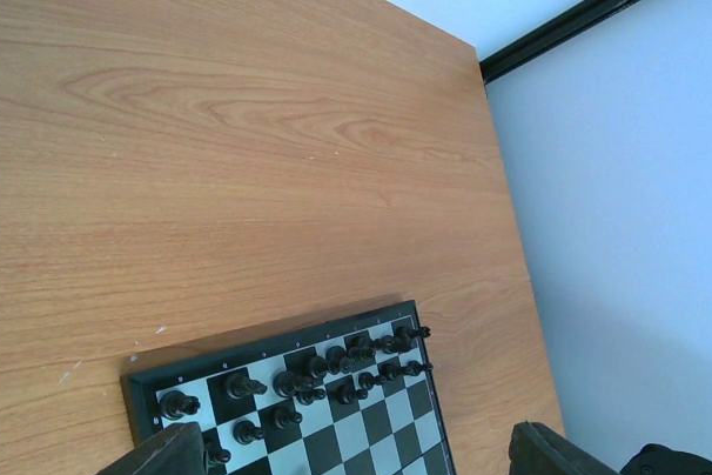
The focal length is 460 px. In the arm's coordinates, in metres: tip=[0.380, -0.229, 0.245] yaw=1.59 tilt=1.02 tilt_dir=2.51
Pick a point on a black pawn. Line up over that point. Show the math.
Black pawn: at (176, 405)
Where the gripper would land: (66, 438)
Error right in the picture ≈ 0.049 m
Error up in the picture ≈ 0.019 m
Picture right, in the arm's axes = (cos(yaw), sin(yaw)) = (cos(1.59), sin(1.59)) = (-0.019, 1.000)
Picture up, in the arm's axes = (-sin(yaw), cos(yaw)) = (-1.000, -0.019)
Move = error right * picture right + error up * picture up = 0.049 * (-0.019, 1.000) + 0.019 * (-1.000, -0.019) = (-0.020, 0.049) m
Goal = tip + move = (0.380, -0.229) + (-0.020, 0.049) = (0.360, -0.180) m
Distance to move = sqrt((-0.020)^2 + 0.049^2) = 0.053 m
Lined up before the move (within 0.02 m)? 0.053 >= 0.02, so no
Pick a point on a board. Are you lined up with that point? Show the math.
Board: at (383, 446)
Where the gripper would land: (66, 438)
Error right in the picture ≈ 0.239 m
Error up in the picture ≈ -0.008 m
Picture right, in the arm's axes = (cos(yaw), sin(yaw)) = (cos(1.59), sin(1.59)) = (-0.019, 1.000)
Picture up, in the arm's axes = (-sin(yaw), cos(yaw)) = (-1.000, -0.019)
Move = error right * picture right + error up * picture up = 0.239 * (-0.019, 1.000) + (-0.008) * (-1.000, -0.019) = (0.003, 0.239) m
Goal = tip + move = (0.380, -0.229) + (0.003, 0.239) = (0.383, 0.010) m
Distance to move = sqrt(0.003^2 + 0.239^2) = 0.239 m
Lined up (within 0.02 m)? 0.239 >= 0.02, so no
